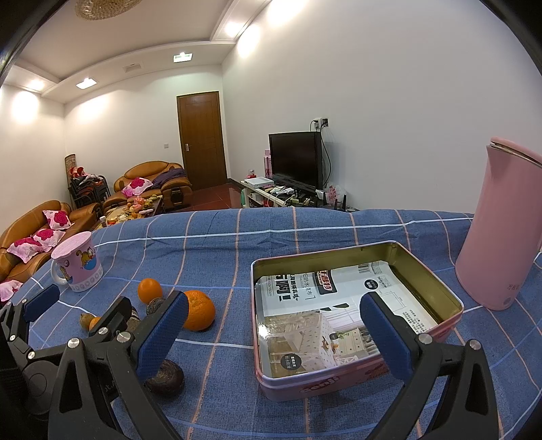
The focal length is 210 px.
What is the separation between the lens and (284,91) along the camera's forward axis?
71.11 inches

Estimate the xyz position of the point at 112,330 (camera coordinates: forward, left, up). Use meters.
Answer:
(0.090, 0.100, -0.061)

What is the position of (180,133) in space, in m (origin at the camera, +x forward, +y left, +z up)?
(3.540, 1.862, 2.002)

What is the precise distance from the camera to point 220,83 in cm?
348.0

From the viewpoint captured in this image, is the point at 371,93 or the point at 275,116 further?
the point at 275,116

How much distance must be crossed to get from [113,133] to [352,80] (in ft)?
13.77

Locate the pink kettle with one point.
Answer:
(501, 234)

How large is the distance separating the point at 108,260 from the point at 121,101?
4449 millimetres

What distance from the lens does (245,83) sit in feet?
8.38

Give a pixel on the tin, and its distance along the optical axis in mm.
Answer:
(352, 311), 213 mm

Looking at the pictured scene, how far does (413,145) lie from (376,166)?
0.31 m

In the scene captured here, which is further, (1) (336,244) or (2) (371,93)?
(2) (371,93)

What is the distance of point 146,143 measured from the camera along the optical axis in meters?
3.27

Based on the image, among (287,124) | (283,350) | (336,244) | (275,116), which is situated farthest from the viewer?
(275,116)

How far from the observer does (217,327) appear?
20.7 centimetres

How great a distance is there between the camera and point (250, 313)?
227 mm

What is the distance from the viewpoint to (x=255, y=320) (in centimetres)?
16.3

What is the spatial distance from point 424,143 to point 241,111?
9.614 feet

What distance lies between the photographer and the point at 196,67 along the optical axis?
10.191 feet
